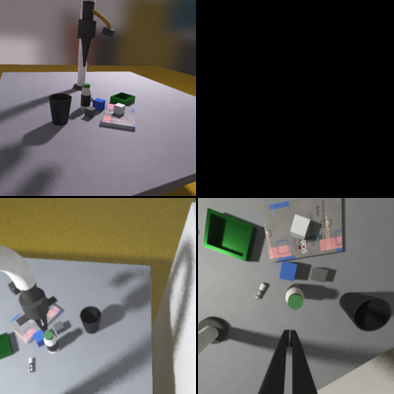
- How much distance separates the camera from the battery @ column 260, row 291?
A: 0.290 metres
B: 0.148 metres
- A
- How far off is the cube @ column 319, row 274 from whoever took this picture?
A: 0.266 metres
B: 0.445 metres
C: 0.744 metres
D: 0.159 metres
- A
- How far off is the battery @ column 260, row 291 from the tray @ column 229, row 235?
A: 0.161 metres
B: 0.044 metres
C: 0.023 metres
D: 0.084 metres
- A
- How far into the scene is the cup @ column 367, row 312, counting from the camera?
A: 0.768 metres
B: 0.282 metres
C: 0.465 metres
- B
